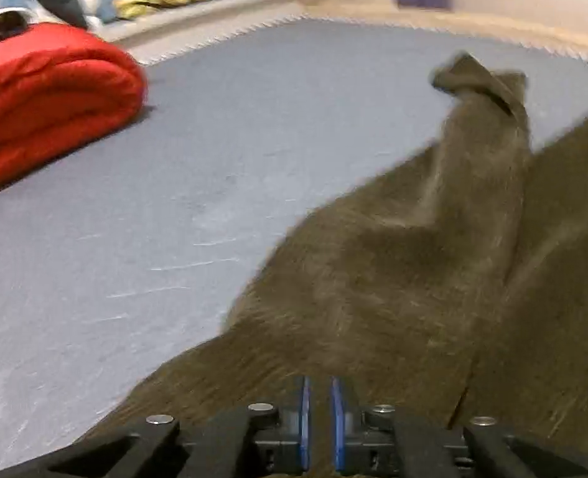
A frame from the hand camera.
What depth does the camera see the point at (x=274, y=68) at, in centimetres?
118.0 cm.
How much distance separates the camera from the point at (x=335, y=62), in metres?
Estimated at 1.128 m.
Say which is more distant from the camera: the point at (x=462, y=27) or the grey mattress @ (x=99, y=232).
The point at (x=462, y=27) is more distant.
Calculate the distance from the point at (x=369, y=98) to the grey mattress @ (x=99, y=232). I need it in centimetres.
approx 54.0 cm
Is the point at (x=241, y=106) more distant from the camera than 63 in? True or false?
False
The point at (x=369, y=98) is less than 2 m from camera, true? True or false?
True
